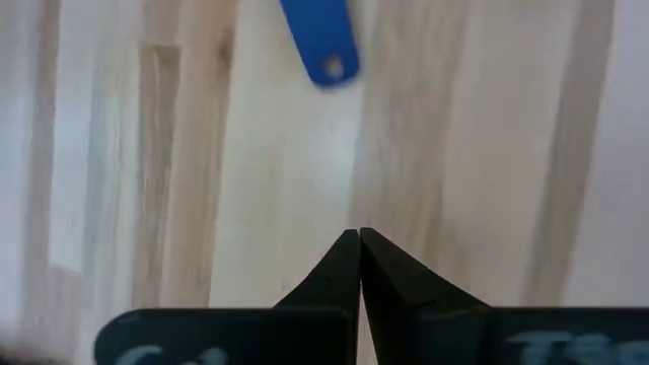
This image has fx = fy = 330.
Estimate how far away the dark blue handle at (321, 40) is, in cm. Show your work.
Real span ≈ 3.1 cm
Edges: (297, 46), (353, 34)
Span in the image = √((353 − 297)² + (46 − 34)²) = 57 px
Distance = focal length × real span ÷ span in the image = 330 × 3.1 ÷ 57 = 17.9 cm
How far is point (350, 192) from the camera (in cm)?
18.1
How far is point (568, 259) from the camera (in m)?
0.14
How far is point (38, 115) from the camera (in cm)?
28.2
